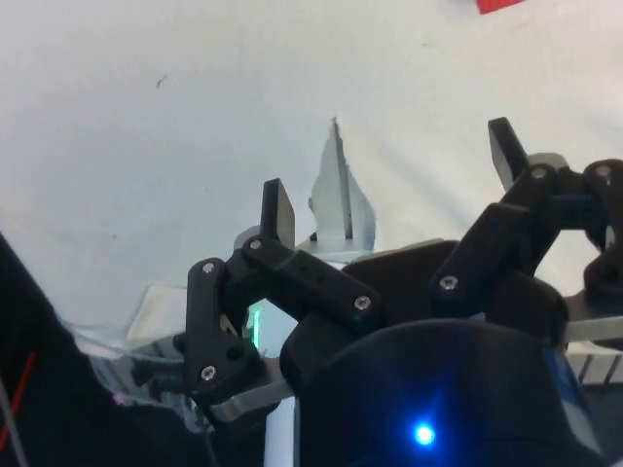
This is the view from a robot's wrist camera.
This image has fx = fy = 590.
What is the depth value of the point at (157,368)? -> 85.0 centimetres
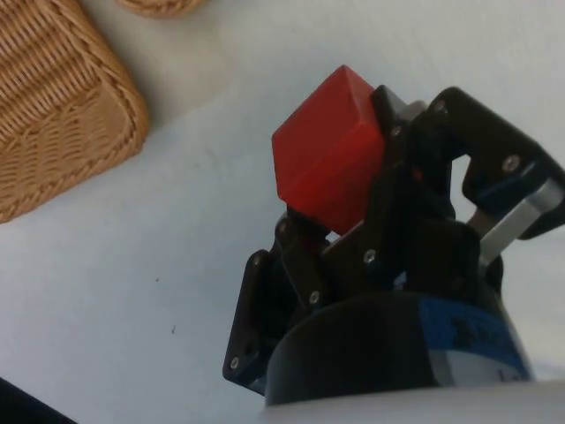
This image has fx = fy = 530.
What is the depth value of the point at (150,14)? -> 29.4 centimetres
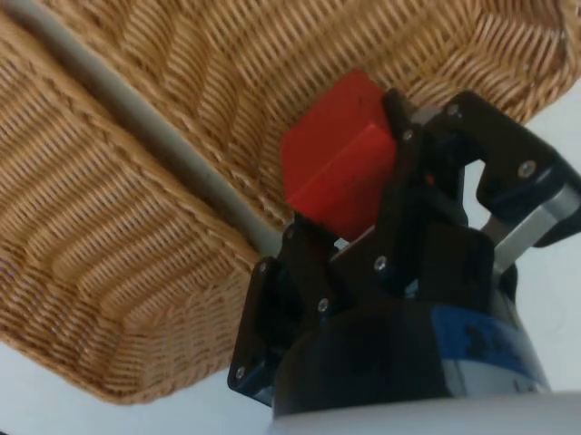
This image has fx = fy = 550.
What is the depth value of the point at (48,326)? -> 41.9 centimetres
